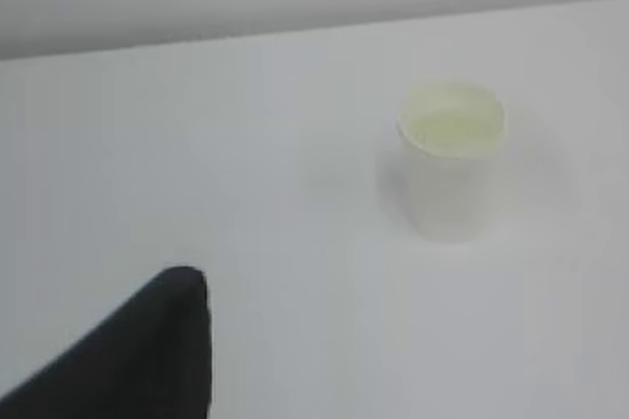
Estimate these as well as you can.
(1) Determine how far the end effector tips are from the small white paper cup.
Solution: 41.5 cm.
